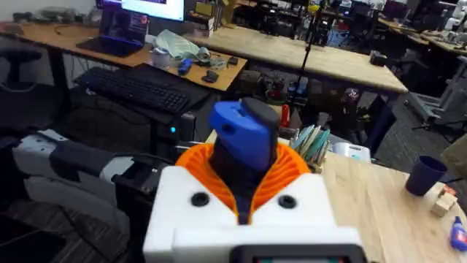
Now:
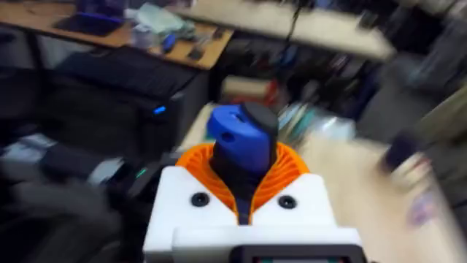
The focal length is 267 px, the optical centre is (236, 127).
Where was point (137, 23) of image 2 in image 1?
[155, 46]
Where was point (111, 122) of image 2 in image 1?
[121, 143]
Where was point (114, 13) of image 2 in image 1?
[135, 37]
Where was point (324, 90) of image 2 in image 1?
[336, 120]
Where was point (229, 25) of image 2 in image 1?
[243, 55]
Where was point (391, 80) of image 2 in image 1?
[404, 117]
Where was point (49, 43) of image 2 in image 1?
[71, 64]
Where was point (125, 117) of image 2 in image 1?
[135, 139]
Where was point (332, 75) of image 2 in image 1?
[345, 107]
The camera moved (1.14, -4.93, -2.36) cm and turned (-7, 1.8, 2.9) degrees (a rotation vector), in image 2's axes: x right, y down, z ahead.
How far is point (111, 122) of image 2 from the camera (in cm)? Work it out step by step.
In image 1: (121, 143)
Lens distortion: small
With the camera's turn undone = (121, 143) rotated by (7, -1.8, -2.9) degrees = (111, 116)
Parallax in y = 116 - 122 = -6 px, too small to triangulate
Depth by eye: about 222.6 cm
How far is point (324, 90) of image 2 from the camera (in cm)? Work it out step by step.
In image 1: (336, 120)
Lens distortion: small
With the camera's turn undone = (336, 120) rotated by (7, -1.8, -2.9) degrees = (326, 82)
Parallax in y = 82 - 90 = -8 px, too small to triangulate
Depth by eye: about 232.4 cm
